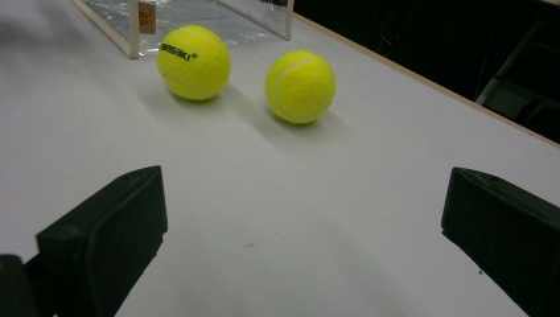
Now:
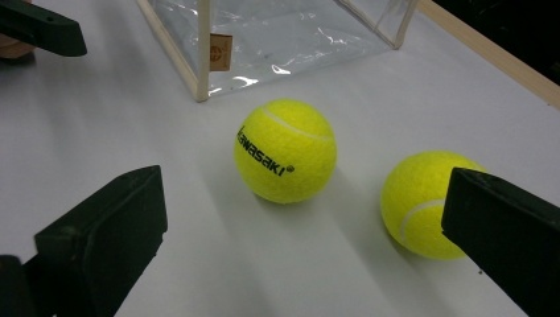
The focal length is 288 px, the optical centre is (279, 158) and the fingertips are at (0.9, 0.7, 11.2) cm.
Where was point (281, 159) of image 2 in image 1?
[188, 48]
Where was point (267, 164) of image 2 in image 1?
[178, 54]
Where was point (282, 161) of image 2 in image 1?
[188, 50]
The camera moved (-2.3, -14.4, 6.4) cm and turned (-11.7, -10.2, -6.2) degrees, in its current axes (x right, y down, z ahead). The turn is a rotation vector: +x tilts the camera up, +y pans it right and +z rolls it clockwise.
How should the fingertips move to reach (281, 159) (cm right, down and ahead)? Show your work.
In image 1: (188, 48)
Lens distortion: small
Corrected for the turn = (188, 48) rotated by (11.7, 10.2, 6.2) degrees = (252, -28)
Disparity in y = -28 − 159 = -187 px
Pixels from centre = -28 − 158 = -186 px
Depth = (focal length × move down − pixels from centre × move ahead) ÷ disparity = (288 × (-14.4) − (-186) × 6.4) ÷ (-187) = (-4147.2 − (-1190.4)) ÷ (-187) = -2956.8 ÷ (-187) = 15.8 cm
Right of the camera = (x − centre x) × depth ÷ focal length = (281 − 279) × 15.8 ÷ 288 = 0.1 cm
Down from the camera = (y − centre y) × depth ÷ focal length = (159 − 158) × 15.8 ÷ 288 = 0.1 cm
Offset = (right, down, depth) − fingertips = (0.1, 0.1, 15.8) − (0.9, 0.7, 11.2) = (-0.8, -0.6, 4.6) cm
Between the fingers? no
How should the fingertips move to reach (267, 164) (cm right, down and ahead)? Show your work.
In image 1: (178, 54)
Lens distortion: small
Corrected for the turn = (178, 54) rotated by (11.7, 10.2, 6.2) degrees = (241, -21)
Disparity in y = -21 − 164 = -185 px
Pixels from centre = -21 − 158 = -179 px
Depth = (focal length × move down − pixels from centre × move ahead) ÷ disparity = (288 × (-14.4) − (-179) × 6.4) ÷ (-185) = (-4147.2 − (-1145.6)) ÷ (-185) = -3001.6 ÷ (-185) = 16.2 cm
Right of the camera = (x − centre x) × depth ÷ focal length = (267 − 279) × 16.2 ÷ 288 = -0.7 cm
Down from the camera = (y − centre y) × depth ÷ focal length = (164 − 158) × 16.2 ÷ 288 = 0.3 cm
Offset = (right, down, depth) − fingertips = (-0.7, 0.3, 16.2) − (0.9, 0.7, 11.2) = (-1.6, -0.4, 5.0) cm
Between the fingers? no
